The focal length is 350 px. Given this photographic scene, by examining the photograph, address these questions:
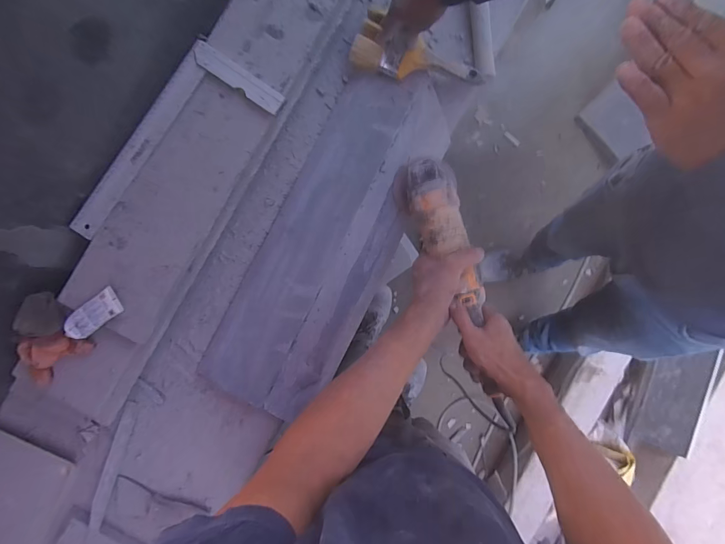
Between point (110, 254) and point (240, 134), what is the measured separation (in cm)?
27.5

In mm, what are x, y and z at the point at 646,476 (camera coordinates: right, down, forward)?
(1022, 736, 1267)

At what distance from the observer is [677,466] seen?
47.23 inches

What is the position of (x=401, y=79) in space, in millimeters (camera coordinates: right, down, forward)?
(68, -334, 613)

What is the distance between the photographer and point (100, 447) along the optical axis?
0.644 meters

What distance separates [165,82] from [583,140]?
4.939ft

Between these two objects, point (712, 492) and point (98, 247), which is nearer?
point (98, 247)

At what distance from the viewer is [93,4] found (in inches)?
16.56

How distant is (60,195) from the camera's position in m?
0.526

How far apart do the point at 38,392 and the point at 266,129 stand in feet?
1.892

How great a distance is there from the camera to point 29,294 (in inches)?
21.87

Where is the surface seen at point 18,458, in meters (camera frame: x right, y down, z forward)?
(-0.608, 0.329, 0.622)

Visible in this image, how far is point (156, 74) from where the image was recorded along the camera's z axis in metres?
0.540

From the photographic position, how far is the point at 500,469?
52.73 inches

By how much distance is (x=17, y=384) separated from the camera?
0.601 metres

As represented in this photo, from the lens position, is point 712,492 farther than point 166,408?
Yes

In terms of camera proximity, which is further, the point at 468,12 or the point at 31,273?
the point at 468,12

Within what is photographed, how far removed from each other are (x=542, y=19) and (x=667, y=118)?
124.7 centimetres

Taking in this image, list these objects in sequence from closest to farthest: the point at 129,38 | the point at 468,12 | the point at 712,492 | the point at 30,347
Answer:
the point at 129,38, the point at 30,347, the point at 468,12, the point at 712,492

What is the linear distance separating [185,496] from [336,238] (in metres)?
0.540

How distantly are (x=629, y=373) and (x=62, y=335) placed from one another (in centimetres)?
164.1

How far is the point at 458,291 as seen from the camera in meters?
0.489

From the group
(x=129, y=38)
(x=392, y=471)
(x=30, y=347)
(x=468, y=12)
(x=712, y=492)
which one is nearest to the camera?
(x=392, y=471)
